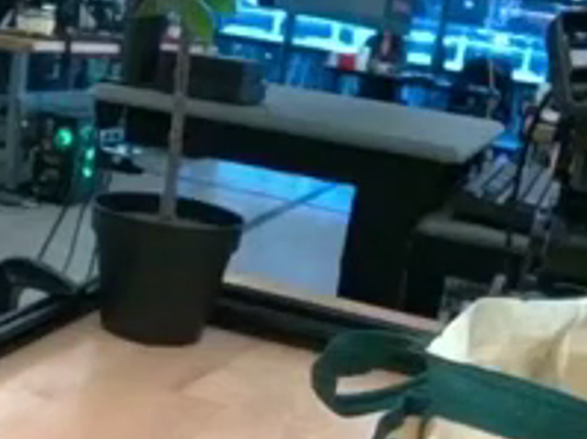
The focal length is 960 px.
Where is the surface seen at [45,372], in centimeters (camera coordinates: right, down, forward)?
(-16.9, 10.4, 63.0)

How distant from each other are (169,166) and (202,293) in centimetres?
10.3

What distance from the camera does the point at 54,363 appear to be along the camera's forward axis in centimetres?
64.5

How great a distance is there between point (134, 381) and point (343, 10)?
2.482ft

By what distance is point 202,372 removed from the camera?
68.5cm

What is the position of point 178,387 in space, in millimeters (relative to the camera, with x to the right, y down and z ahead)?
(-81, 117, 650)

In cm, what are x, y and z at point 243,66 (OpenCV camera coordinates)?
(-6.4, -18.1, 118.2)

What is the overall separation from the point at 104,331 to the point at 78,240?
3.537m

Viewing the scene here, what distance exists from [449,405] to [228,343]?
0.445 metres

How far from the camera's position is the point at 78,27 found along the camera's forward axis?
15.184 feet

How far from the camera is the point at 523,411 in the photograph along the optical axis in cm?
31.5

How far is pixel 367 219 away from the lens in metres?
1.123

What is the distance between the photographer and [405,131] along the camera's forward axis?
46.84 inches

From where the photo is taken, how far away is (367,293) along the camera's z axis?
114.2 cm

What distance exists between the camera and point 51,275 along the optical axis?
0.743 metres

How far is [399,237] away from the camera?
1115mm
